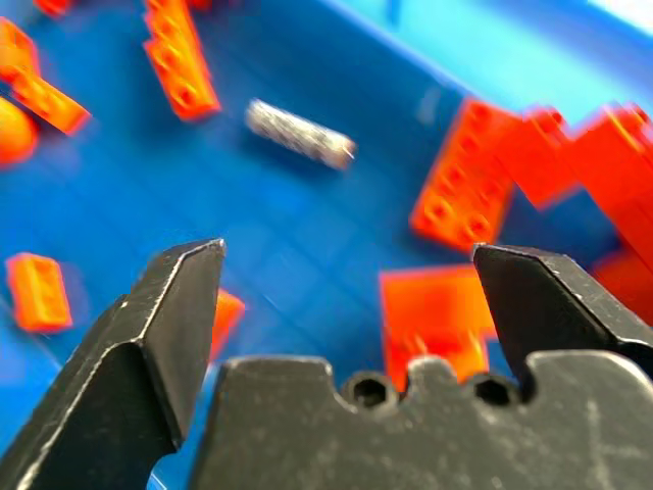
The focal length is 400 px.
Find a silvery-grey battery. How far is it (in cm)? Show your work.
Position in the image: (289, 130)
Opposite edges: (293, 150), (306, 120)
Span in pixels = √((306 − 293)² + (150 − 120)²) = 33 px
Actual span ≈ 1.3 cm
Distance = focal length × actual span / span in pixels = 400 × 1.3 / 33 = 15.8 cm
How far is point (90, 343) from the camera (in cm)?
6.0
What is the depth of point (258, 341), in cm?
15.9
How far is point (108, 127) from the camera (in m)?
0.194
